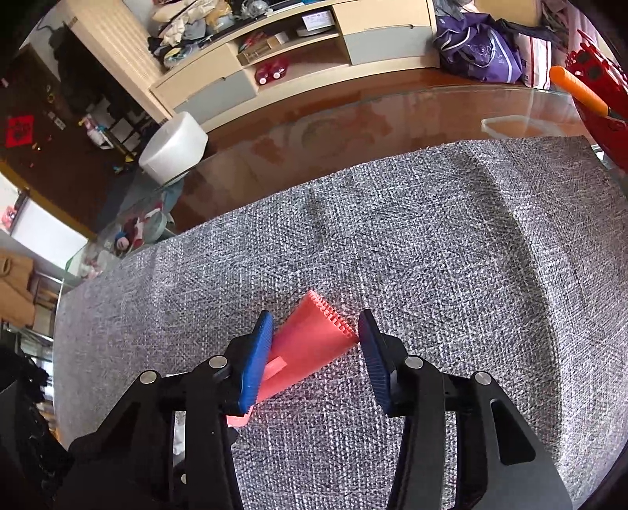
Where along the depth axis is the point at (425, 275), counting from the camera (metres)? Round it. About 0.13 metres.
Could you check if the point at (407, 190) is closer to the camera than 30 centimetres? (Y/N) Y
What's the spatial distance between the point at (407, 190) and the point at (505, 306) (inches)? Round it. They're about 4 inches apart.
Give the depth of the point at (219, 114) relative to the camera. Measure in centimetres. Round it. Maybe 109 centimetres.
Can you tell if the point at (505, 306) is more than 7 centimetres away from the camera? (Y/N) Y
